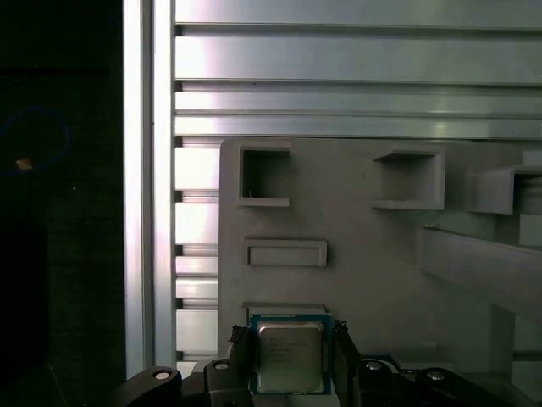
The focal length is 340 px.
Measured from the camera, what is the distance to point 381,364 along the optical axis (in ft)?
0.369

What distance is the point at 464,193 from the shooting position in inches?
9.44

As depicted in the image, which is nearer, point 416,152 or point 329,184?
point 416,152

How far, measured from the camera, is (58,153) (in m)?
1.073

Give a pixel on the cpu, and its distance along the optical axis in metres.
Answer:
[290,357], 0.145 metres

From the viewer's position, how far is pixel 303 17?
240 mm

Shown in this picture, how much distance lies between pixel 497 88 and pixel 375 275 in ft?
0.539

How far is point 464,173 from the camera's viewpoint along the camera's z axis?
0.240 m

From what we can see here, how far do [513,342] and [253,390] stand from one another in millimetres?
214

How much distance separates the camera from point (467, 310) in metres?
0.244

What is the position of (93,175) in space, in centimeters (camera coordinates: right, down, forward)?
(-57.5, -10.2, 107.6)

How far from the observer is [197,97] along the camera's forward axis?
0.242 metres

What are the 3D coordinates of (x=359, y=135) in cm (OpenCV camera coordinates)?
(6.4, -5.3, 24.4)

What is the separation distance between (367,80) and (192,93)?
0.417 ft

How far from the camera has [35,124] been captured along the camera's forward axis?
106.8 centimetres

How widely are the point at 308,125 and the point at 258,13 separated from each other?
8.8 cm

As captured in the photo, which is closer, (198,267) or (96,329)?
(198,267)

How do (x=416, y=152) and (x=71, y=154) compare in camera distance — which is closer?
(x=416, y=152)
